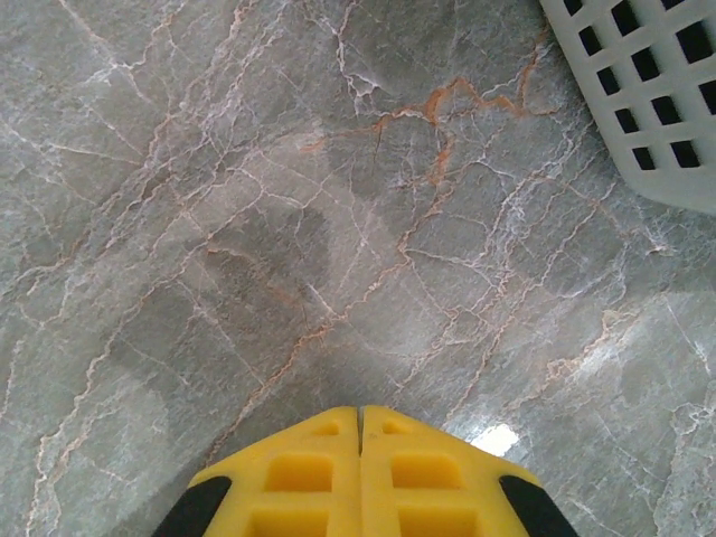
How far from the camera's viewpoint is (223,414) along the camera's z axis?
0.361 ft

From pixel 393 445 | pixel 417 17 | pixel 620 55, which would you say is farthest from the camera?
pixel 417 17

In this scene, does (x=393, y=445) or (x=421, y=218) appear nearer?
(x=393, y=445)

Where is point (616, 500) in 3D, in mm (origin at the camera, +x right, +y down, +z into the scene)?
(80, 74, 136)

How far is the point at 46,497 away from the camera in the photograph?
4.03 inches

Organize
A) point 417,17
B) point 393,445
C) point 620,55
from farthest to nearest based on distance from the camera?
point 417,17 → point 620,55 → point 393,445

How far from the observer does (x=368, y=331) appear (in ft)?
0.384

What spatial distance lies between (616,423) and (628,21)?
0.368ft

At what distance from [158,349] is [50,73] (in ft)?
0.225

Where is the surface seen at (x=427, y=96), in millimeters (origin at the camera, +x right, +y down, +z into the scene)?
(18, -46, 118)

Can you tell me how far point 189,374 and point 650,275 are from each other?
0.138 m

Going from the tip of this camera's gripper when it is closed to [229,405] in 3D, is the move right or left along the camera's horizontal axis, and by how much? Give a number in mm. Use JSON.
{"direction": "left", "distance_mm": 34}

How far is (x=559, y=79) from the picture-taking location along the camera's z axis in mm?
126

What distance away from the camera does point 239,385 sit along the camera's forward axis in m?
0.111

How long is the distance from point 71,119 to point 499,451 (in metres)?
0.142

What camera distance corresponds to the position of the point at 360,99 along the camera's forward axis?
0.114 meters

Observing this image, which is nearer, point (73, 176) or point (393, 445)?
point (393, 445)

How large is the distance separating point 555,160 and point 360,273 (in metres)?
0.066

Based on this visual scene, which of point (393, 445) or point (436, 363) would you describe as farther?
point (436, 363)

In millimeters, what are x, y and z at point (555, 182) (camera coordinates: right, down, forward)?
(56, -24, 127)

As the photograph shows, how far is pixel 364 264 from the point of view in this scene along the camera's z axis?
11.6 centimetres

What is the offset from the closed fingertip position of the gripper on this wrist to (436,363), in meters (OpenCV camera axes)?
(0.020, -0.008, 0.028)

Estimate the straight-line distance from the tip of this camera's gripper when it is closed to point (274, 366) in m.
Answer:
0.031

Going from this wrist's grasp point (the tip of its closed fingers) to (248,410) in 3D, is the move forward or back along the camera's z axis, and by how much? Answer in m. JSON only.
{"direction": "forward", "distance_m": 0.018}

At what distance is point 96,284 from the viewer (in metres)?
0.103

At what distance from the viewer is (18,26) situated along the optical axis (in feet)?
0.321

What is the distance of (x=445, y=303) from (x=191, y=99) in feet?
0.275
